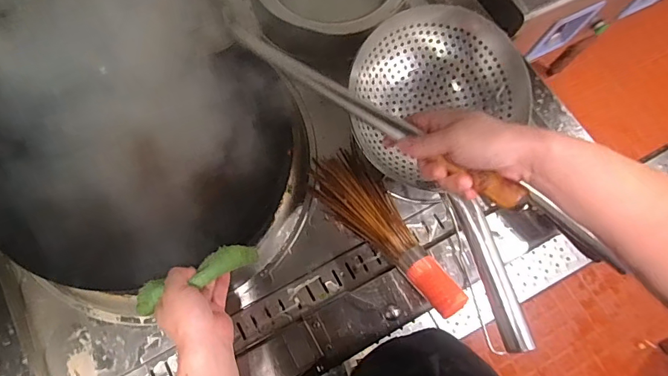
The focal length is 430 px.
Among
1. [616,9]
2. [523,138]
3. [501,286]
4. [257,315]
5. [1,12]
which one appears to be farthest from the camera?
[616,9]

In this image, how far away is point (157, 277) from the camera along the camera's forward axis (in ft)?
1.558

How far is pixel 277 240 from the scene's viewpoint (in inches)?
28.16

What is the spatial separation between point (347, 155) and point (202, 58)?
29.4cm

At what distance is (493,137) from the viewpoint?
39.5cm

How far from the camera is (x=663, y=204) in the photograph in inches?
13.90

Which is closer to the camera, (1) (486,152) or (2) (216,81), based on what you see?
(1) (486,152)

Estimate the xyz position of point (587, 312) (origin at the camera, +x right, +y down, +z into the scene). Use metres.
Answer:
(0.857, 0.429, 1.582)

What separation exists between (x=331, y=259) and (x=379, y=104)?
26.5 centimetres

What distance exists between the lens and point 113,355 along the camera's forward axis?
2.062 ft

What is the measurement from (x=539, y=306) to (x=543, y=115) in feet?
3.268

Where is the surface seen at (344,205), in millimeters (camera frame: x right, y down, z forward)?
(14, 28, 683)

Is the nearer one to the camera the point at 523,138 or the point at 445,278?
the point at 523,138

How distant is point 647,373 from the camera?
5.158 ft

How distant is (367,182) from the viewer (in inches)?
27.59

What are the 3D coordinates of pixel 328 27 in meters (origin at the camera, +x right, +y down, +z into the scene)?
(-0.014, -0.293, 0.786)

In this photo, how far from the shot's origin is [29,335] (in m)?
0.612

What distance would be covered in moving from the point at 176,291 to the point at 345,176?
34.9 centimetres

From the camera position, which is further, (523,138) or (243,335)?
(243,335)

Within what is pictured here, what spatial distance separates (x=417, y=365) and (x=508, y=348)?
11.9 cm

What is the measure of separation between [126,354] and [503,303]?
56.0cm

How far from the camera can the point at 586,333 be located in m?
1.557

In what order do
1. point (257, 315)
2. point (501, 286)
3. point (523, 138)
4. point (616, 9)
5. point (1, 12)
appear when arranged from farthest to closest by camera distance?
point (616, 9) → point (257, 315) → point (501, 286) → point (1, 12) → point (523, 138)
